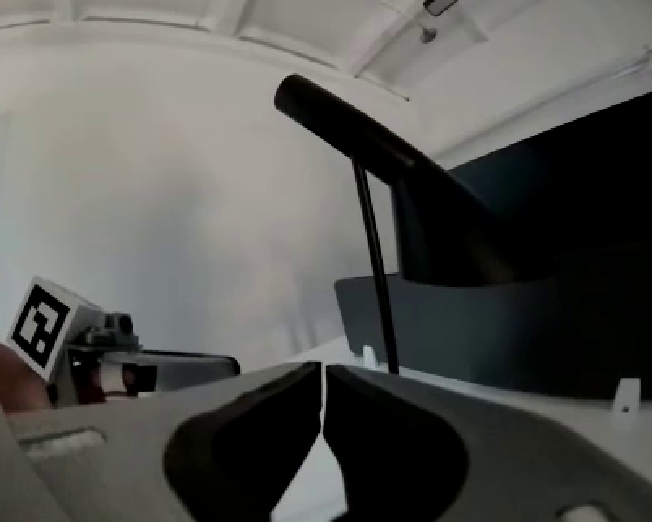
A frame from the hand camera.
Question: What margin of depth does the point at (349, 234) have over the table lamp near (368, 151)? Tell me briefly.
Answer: Around 1.83 m, I think.

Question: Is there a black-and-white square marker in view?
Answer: Yes, there is one on a white block at the left.

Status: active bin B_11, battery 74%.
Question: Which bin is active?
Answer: Bin B_11

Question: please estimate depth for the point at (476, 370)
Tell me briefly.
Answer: It's about 0.43 m away.

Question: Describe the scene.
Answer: A gripper with black fingertips points into a pale room with a panelled white ceiling. A black, angled tube-like object with a thin rod stands in front of large dark panels on the right. At the left, a white block with a square marker sits by a small device, with part of a hand at the edge.

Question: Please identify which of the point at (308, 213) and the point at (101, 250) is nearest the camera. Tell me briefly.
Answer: Looks like the point at (101, 250).

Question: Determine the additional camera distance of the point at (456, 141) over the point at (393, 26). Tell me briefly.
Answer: By about 0.82 m.

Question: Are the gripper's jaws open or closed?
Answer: The jaws are closed, or very nearly so, with their tips together.

